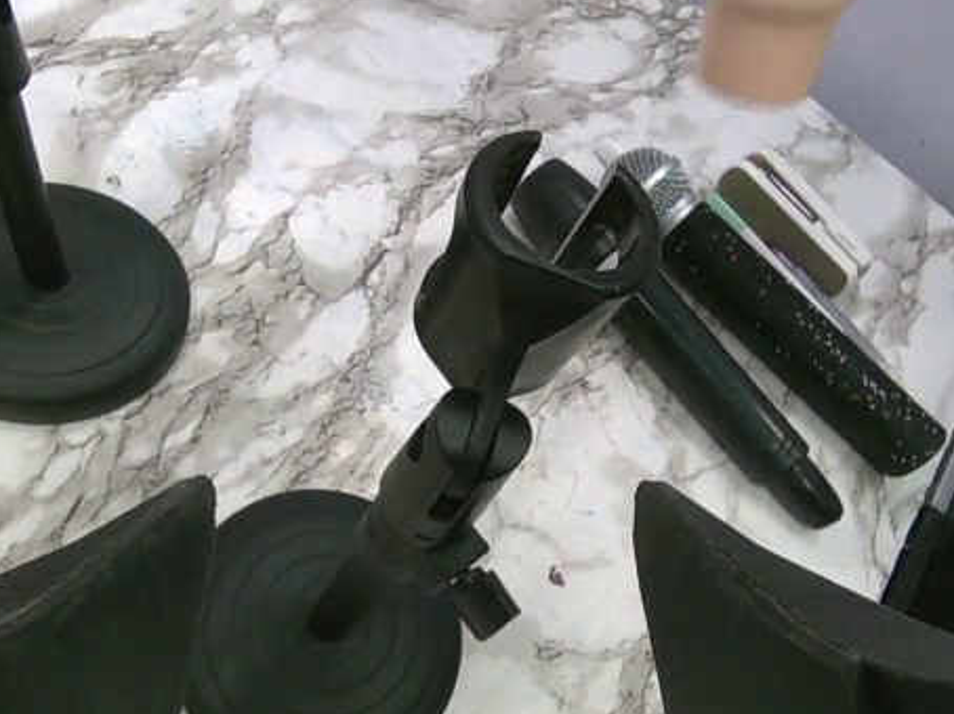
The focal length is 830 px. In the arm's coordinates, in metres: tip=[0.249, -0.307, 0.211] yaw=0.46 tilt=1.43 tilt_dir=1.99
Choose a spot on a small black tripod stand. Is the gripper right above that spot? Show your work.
Small black tripod stand: pixel (339, 597)
Where the gripper would land: (287, 694)
Offset right in the picture: about 0.008 m
Offset up in the picture: about 0.024 m
Picture right, in the arm's axes = (cos(yaw), sin(yaw)) = (cos(0.46), sin(0.46)) = (0.896, 0.444)
Picture up, in the arm's axes = (-sin(yaw), cos(yaw)) = (-0.444, 0.896)
Move = offset right * picture right + offset up * picture up = 0.008 * (0.896, 0.444) + 0.024 * (-0.444, 0.896) = (-0.003, 0.025) m
Target = tip + move = (0.249, -0.307) + (-0.003, 0.025) = (0.246, -0.282) m
Distance to move = sqrt((-0.003)^2 + 0.025^2) = 0.025 m
Lined up (within 0.02 m)? 0.025 >= 0.02, so no
